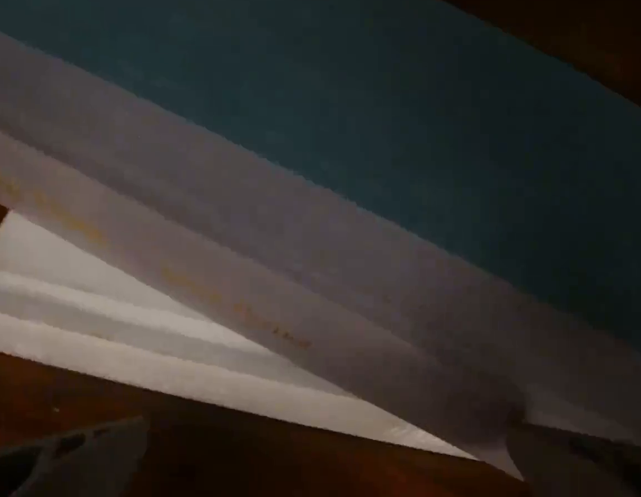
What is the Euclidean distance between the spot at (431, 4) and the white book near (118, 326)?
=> 159 mm
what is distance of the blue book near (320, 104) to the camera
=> 155 mm
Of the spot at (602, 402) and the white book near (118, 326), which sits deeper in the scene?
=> The white book near (118, 326)
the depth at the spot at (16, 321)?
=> 134 mm
